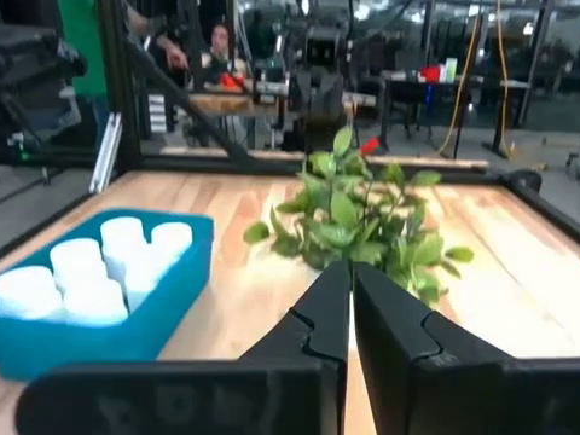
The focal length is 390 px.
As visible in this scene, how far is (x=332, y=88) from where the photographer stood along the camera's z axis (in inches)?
21.88

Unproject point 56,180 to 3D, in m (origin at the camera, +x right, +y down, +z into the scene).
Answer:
(-1.740, -0.275, 3.078)

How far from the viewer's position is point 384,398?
0.251 ft

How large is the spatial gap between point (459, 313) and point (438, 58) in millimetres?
4094

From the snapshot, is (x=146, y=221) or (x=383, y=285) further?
(x=146, y=221)

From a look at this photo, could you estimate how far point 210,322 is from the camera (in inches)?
14.63

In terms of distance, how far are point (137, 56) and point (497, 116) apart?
427.6 centimetres

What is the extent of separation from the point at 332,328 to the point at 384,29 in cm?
430.2

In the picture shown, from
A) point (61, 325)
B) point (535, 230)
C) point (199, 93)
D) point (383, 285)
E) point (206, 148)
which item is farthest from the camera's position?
point (199, 93)

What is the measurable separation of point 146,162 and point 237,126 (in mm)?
1025

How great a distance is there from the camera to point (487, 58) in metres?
3.804

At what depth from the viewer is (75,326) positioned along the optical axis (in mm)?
264

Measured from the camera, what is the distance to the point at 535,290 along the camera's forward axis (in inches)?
16.37

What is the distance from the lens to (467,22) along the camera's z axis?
370.3 centimetres

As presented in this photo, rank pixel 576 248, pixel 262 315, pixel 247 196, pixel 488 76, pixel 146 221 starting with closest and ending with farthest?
pixel 262 315 → pixel 146 221 → pixel 576 248 → pixel 247 196 → pixel 488 76

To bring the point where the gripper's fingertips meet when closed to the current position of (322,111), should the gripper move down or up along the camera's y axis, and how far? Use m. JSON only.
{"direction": "up", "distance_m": 0.167}

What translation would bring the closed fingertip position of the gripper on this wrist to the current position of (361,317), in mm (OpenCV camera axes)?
(-3, 4, -18)

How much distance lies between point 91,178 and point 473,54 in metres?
4.061

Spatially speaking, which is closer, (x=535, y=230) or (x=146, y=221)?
(x=146, y=221)

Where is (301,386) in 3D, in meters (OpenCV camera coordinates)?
(0.001, 0.014, 0.033)

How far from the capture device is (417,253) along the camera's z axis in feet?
0.956

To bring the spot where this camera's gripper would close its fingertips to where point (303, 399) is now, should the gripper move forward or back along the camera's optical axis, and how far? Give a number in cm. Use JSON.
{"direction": "back", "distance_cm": 7.4}

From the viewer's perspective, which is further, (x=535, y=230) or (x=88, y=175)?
(x=88, y=175)

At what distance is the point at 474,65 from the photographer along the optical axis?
3.844 metres

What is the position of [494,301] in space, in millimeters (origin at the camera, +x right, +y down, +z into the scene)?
(215, 88, 397)

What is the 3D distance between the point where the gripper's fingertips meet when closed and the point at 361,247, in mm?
183

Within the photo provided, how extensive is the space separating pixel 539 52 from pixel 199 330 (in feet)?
15.112
